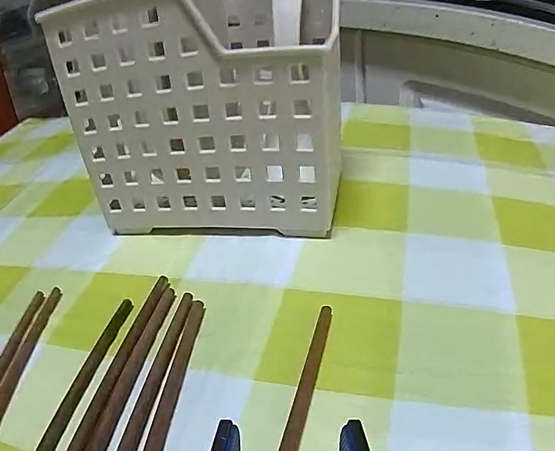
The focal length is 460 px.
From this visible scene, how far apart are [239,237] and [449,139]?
0.211 meters

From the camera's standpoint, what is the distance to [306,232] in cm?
25.9

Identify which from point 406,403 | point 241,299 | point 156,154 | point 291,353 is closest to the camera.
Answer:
point 406,403

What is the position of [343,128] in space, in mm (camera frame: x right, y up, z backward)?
(57, 86, -397)

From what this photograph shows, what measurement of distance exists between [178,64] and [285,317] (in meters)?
0.133

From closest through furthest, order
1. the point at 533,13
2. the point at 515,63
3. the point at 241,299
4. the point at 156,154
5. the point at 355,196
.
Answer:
the point at 241,299
the point at 156,154
the point at 355,196
the point at 515,63
the point at 533,13

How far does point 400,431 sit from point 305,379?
1.76 inches

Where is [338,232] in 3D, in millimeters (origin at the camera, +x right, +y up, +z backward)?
(35, -4, -265)

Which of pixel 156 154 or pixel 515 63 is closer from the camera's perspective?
pixel 156 154

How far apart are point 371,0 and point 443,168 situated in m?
0.313

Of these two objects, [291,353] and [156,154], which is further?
[156,154]

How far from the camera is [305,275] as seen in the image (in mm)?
235

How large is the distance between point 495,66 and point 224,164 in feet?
1.269

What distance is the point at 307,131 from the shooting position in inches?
8.81

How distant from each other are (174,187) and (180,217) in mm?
21

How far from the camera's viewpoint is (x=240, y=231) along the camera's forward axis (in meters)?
0.275

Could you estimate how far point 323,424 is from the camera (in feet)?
0.528

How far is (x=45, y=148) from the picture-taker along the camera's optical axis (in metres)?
0.468

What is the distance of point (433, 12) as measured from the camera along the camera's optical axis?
0.472m

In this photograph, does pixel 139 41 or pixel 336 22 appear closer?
pixel 139 41

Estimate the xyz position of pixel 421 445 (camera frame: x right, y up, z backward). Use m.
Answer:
(0.053, -0.078, -0.148)

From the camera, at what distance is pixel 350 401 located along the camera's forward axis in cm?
16.8

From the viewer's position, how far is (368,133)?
38.6 cm
